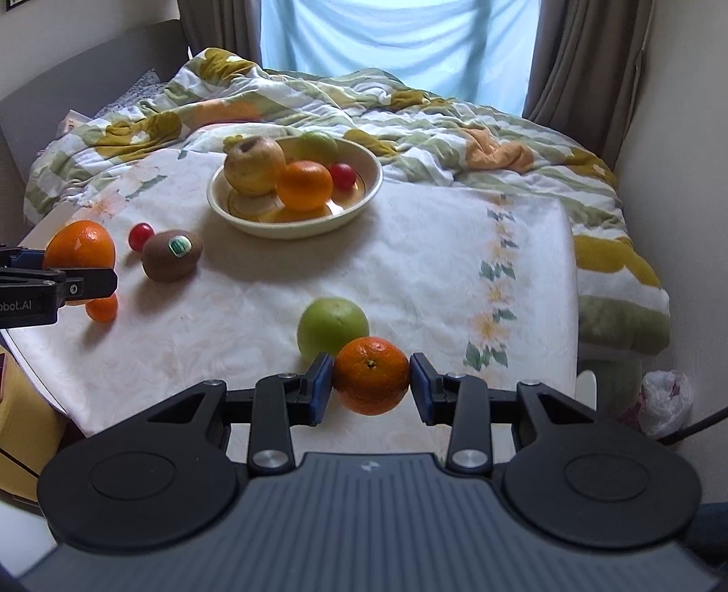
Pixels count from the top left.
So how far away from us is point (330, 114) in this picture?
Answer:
Looks like 886mm.
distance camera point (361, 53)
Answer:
Approximately 1312mm.
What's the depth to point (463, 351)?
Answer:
About 253mm from the camera.
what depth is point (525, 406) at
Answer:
Around 78mm.
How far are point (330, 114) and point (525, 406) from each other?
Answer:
I'd say 965mm.
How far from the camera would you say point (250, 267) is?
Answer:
Somewhere near 303mm.
